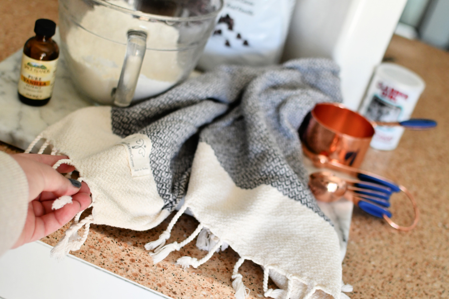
Question: The towel fringe tassel @ <173, 246> — real length?
Options: 3cm | 6cm | 2cm | 4cm
Answer: 6cm

Question: Can you estimate how wide the copper measuring cup @ <343, 132> actually is?
Options: 4cm | 8cm | 6cm
Answer: 8cm

Question: Ignore everything else; how wide is the towel fringe tassel @ <173, 246>? A rough figure will do.
Answer: 1cm

Question: What's the physical length of the white spice container @ <390, 102>?
Options: 7cm | 13cm
Answer: 13cm

